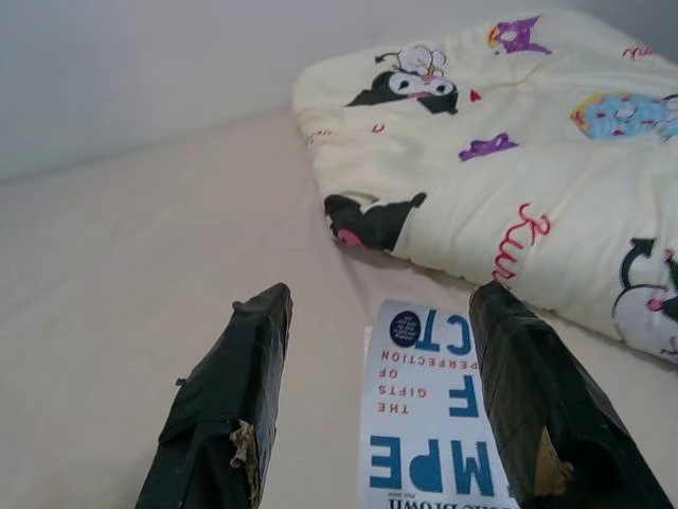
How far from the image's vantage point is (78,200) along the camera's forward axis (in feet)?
2.768

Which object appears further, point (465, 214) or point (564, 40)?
point (564, 40)

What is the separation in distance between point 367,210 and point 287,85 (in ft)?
1.733

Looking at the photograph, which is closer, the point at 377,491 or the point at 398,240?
the point at 377,491

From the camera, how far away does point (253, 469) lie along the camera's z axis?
6.8 centimetres

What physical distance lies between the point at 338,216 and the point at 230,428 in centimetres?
48.2

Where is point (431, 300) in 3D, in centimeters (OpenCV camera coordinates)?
(10.4, 5.5, 48.1)

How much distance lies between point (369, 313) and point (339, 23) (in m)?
0.637

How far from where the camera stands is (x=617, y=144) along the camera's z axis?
0.463m

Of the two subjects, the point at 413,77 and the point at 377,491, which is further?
the point at 413,77

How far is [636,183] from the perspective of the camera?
393mm

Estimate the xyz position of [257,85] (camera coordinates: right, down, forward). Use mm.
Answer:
(-170, -348, 903)

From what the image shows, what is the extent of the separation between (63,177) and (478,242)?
909mm

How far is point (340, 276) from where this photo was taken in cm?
53.7

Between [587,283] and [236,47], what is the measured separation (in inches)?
30.42

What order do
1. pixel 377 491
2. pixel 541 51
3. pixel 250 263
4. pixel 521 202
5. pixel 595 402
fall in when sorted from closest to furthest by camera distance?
pixel 595 402 < pixel 377 491 < pixel 521 202 < pixel 250 263 < pixel 541 51

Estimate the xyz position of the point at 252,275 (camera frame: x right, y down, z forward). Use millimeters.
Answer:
(-115, 32, 574)

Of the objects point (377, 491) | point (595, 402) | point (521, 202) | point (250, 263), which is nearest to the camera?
point (595, 402)

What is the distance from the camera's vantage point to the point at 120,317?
1.883 ft

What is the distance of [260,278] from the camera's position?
56.6cm

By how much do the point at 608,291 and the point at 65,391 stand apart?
1.904 feet

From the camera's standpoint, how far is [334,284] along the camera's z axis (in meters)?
0.529

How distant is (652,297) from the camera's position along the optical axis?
0.345 metres
